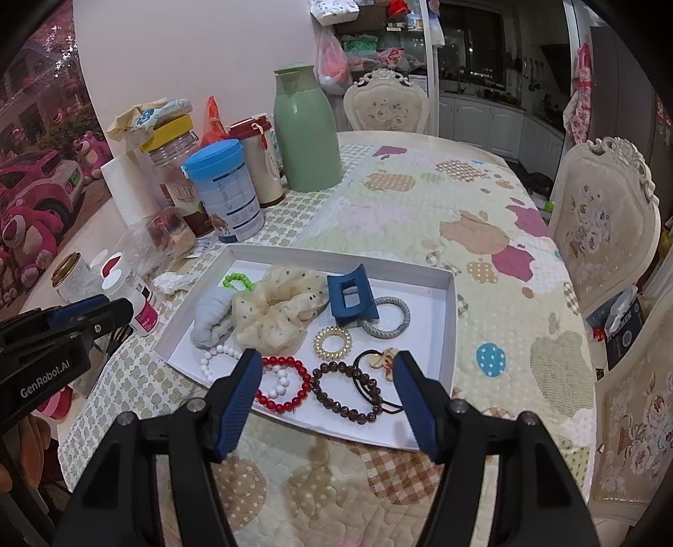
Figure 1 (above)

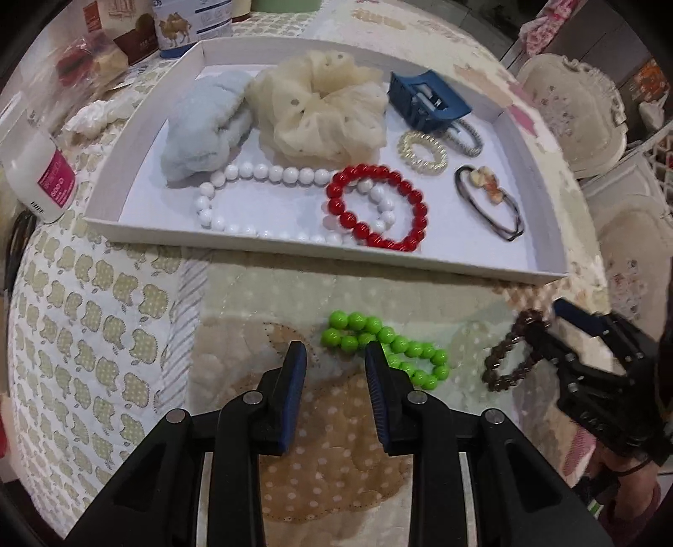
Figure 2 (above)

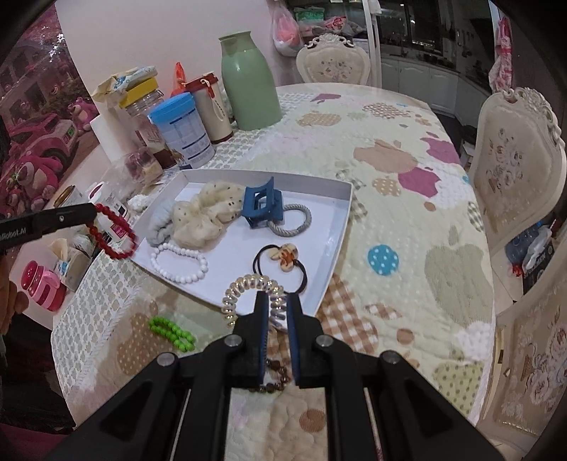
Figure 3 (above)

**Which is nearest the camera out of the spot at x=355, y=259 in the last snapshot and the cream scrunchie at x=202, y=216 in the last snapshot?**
Of the spot at x=355, y=259 in the last snapshot and the cream scrunchie at x=202, y=216 in the last snapshot, the lower depth value goes to the spot at x=355, y=259 in the last snapshot.

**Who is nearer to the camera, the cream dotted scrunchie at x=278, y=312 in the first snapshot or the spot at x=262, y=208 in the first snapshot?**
From the camera's viewpoint, the closer of the cream dotted scrunchie at x=278, y=312 in the first snapshot and the spot at x=262, y=208 in the first snapshot is the cream dotted scrunchie at x=278, y=312 in the first snapshot.

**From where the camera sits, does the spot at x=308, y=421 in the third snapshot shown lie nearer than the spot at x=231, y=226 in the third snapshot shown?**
Yes.

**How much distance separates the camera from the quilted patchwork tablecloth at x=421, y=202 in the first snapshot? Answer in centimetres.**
The z-distance from the camera to the quilted patchwork tablecloth at x=421, y=202 in the first snapshot is 44.8 cm.

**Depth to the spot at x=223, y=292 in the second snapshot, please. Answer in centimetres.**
The scene depth at the spot at x=223, y=292 in the second snapshot is 12.6 cm.

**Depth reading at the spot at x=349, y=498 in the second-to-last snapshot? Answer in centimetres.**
Looking through the camera, the spot at x=349, y=498 in the second-to-last snapshot is about 11.0 cm away.

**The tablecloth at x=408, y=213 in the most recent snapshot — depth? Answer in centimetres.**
Looking through the camera, the tablecloth at x=408, y=213 in the most recent snapshot is about 26.4 cm away.

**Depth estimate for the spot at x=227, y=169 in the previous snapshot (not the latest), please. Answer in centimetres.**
The camera sees the spot at x=227, y=169 in the previous snapshot (not the latest) at a depth of 13.4 cm.

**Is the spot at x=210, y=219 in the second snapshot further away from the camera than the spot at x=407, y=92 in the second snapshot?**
No.

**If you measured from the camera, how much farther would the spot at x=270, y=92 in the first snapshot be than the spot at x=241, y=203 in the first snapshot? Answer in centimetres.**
How much farther the spot at x=270, y=92 in the first snapshot is than the spot at x=241, y=203 in the first snapshot from the camera: 36.4 cm.

